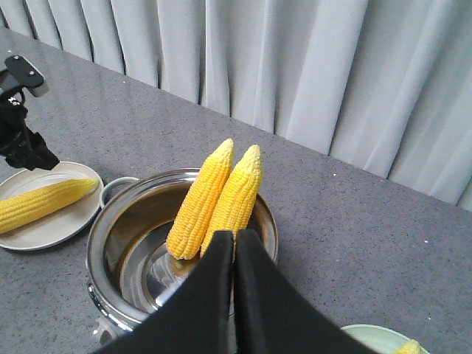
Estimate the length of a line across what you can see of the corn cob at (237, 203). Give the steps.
Actual span ≈ 4.6 cm
Edge pixels: (220, 197), (252, 209)
Span in the image = sqrt((252 - 220)^2 + (209 - 197)^2) = 34 px
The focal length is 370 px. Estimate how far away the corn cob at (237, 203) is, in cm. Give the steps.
Depth = focal length * actual span / span in the image = 370 * 4.6 / 34 = 50.1 cm
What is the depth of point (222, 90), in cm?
83.0
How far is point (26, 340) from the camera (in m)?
0.489
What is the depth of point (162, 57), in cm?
90.4
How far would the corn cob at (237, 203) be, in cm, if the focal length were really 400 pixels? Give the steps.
Depth = focal length * actual span / span in the image = 400 * 4.6 / 34 = 54.1 cm
